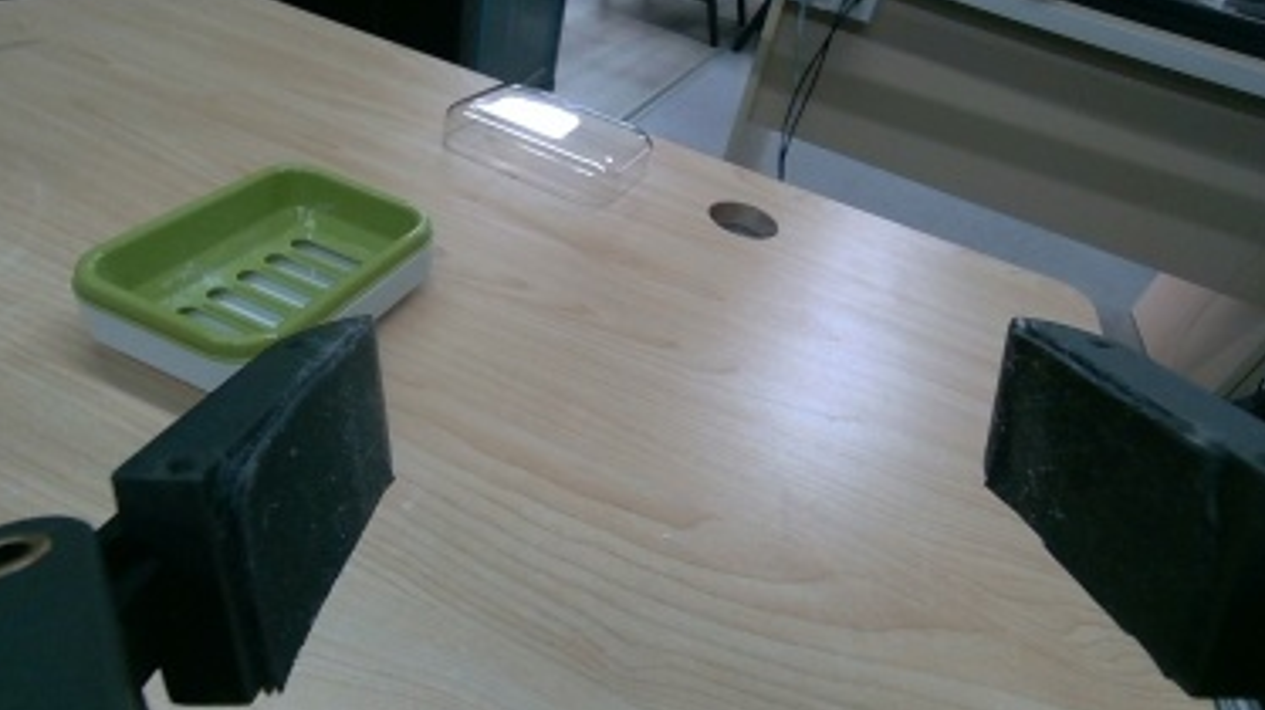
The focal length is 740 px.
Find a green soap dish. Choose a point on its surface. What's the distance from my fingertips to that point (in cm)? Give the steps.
Where the fingertips would meet: pixel (706, 373), depth ≈ 11.2 cm
Green soap dish: pixel (289, 255), depth ≈ 35.2 cm
Ahead = object depth - fingertip depth = 35.2 - 11.2 = 24.0 cm
Right of the fingertips ≈ -18.1 cm
Down from the fingertips ≈ -4.3 cm
Straight-line distance = √(ahead² + right² + down²) = √(24.0² + (-18.1)² + (-4.3)²) = 30.4 cm
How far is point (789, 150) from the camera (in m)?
1.661
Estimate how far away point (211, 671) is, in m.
0.065
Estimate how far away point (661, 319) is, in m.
0.391
